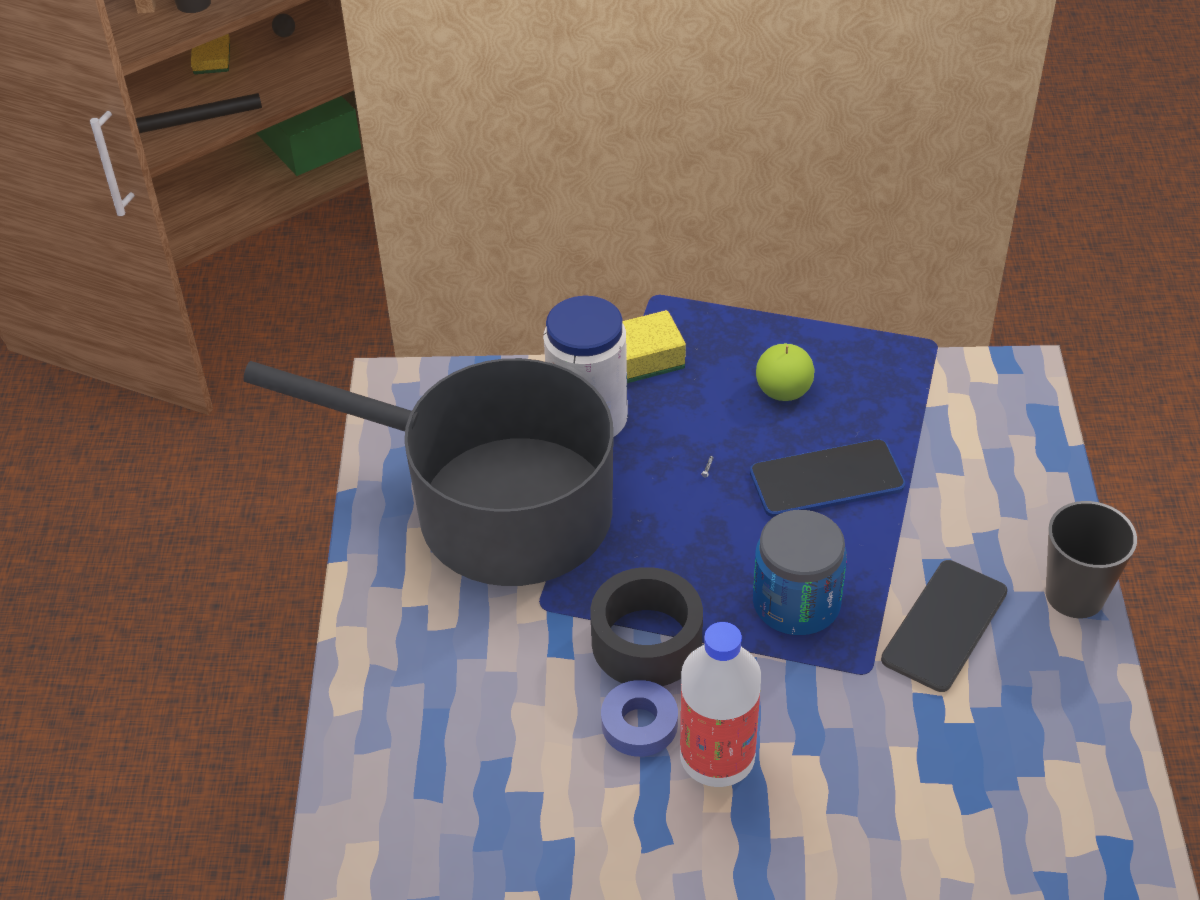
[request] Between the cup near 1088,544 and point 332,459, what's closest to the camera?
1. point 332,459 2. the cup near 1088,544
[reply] 2. the cup near 1088,544
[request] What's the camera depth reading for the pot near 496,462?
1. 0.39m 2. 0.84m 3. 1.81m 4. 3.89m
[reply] 3. 1.81m
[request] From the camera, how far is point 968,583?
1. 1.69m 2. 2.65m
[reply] 1. 1.69m
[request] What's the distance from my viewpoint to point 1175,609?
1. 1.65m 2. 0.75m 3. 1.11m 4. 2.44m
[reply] 4. 2.44m
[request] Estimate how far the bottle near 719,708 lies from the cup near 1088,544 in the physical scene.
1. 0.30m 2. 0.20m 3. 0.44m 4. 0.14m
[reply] 3. 0.44m
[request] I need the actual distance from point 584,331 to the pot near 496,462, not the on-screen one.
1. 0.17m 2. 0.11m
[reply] 1. 0.17m
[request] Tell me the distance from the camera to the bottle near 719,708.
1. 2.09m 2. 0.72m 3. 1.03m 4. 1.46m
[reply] 4. 1.46m
